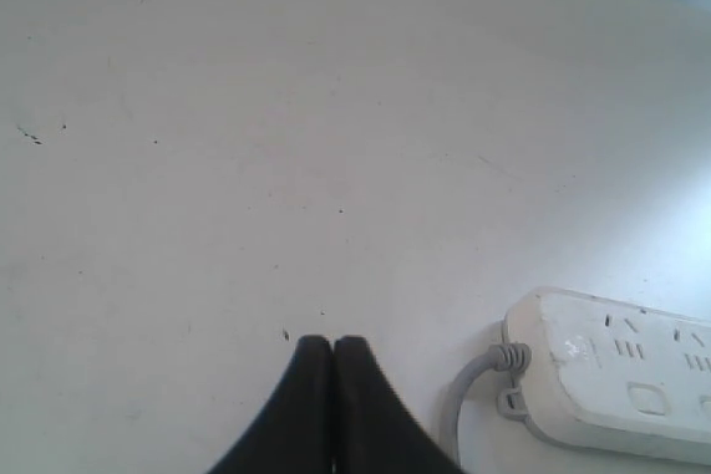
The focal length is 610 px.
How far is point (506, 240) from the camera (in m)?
0.33
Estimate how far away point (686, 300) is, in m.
0.35
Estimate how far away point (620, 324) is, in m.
0.28
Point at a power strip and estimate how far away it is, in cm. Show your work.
Location: (623, 376)
Endpoints: (606, 449), (626, 304)
Span in pixels = sqrt((626 - 606)^2 + (449 - 304)^2) = 146 px
True span: about 6.8 cm
Distance = focal length * true span / span in pixels = 610 * 6.8 / 146 = 28.4 cm
